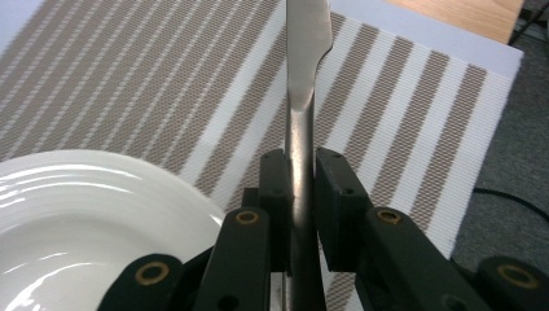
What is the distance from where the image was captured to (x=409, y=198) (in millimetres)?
154

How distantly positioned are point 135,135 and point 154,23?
78 millimetres

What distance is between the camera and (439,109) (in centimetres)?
16.5

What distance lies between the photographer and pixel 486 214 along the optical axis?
0.909m

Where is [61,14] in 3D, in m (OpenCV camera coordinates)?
(-0.147, -0.097, 0.194)

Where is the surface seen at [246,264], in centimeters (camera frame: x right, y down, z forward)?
(-0.5, 2.2, 5.5)

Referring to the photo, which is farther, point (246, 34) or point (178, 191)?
point (246, 34)

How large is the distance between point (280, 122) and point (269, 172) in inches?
3.31

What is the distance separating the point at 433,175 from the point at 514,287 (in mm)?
114

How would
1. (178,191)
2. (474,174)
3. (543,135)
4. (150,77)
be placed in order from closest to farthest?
(178,191)
(474,174)
(150,77)
(543,135)

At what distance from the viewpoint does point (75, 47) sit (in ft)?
0.613

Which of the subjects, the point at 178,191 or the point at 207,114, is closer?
the point at 178,191

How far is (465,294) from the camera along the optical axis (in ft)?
0.156

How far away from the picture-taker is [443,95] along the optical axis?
167 millimetres

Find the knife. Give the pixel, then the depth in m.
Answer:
[302,83], 0.108 m

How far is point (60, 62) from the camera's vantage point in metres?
0.185

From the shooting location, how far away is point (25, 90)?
0.181 metres

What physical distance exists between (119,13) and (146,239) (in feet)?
0.511
